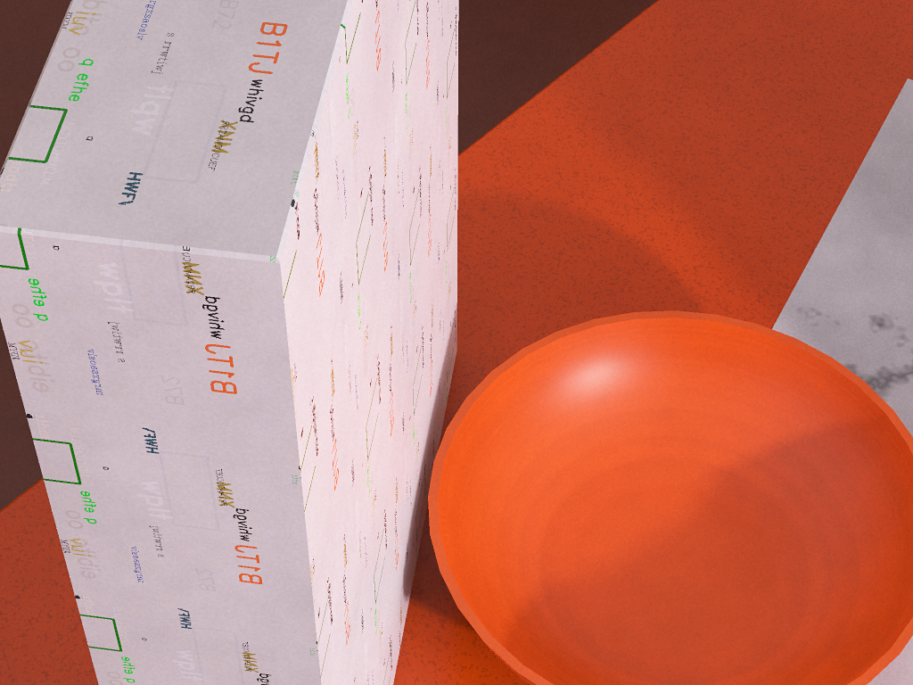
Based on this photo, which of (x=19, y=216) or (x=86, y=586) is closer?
(x=19, y=216)

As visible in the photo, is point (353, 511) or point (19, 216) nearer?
point (19, 216)

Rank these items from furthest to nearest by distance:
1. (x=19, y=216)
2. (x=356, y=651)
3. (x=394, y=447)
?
1. (x=394, y=447)
2. (x=356, y=651)
3. (x=19, y=216)

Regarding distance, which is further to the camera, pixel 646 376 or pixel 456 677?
pixel 646 376

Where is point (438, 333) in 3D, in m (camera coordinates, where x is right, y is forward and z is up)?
(-0.006, 0.626, 0.003)

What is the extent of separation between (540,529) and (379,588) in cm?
10.9

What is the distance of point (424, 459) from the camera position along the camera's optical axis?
2.066 feet

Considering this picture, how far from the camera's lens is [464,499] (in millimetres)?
628

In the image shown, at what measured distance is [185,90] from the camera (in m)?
0.370

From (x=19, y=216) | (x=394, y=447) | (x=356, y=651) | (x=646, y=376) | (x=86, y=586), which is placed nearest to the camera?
(x=19, y=216)

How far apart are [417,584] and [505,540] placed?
0.032 m

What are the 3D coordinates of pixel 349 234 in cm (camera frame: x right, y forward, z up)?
(-2.3, 41.9, 2.3)

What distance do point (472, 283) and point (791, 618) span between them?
0.176 meters

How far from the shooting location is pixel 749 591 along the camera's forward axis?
630 millimetres

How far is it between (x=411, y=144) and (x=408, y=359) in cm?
7.4

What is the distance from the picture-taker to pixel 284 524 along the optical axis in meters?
0.405

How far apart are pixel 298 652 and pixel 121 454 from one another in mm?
75

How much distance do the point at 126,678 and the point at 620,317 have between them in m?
0.249

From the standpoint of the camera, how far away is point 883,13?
0.815 metres

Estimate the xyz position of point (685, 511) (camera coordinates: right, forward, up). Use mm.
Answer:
(75, 650, -56)

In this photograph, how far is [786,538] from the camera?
64.3 centimetres

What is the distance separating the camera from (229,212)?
1.148 feet

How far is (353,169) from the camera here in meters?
0.414
